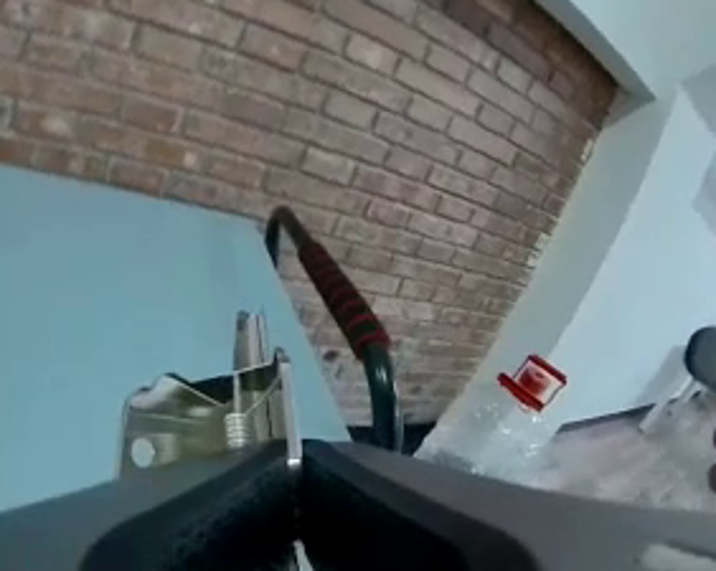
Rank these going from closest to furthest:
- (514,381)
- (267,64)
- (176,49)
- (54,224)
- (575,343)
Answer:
(54,224), (176,49), (267,64), (514,381), (575,343)

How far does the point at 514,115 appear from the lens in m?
0.65

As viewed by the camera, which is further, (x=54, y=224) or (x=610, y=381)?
(x=610, y=381)

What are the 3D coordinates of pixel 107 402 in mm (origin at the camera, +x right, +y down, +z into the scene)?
(-136, 68, 181)

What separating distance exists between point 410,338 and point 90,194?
65.9 cm

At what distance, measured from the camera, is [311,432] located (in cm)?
23.6

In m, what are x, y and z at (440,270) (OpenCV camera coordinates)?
(0.164, -0.029, 0.759)

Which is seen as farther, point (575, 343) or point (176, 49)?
point (575, 343)

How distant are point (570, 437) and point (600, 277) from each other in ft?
3.54

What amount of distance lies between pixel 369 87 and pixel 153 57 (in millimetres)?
304

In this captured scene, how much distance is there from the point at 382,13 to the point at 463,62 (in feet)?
0.53

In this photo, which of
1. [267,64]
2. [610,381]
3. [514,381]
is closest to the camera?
[267,64]

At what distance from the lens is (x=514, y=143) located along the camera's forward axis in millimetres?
677

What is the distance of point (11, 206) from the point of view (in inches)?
11.18

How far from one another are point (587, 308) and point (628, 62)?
0.50 m

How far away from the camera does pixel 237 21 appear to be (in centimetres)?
40.2

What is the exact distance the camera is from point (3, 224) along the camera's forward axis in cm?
25.8

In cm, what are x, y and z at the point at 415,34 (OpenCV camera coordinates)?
(9.5, -36.9, 50.2)

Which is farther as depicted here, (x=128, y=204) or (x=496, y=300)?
(x=496, y=300)

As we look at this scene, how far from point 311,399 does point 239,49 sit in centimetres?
43.3

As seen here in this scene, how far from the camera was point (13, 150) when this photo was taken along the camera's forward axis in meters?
0.35

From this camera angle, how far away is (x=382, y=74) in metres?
0.52

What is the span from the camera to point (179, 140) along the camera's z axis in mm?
449
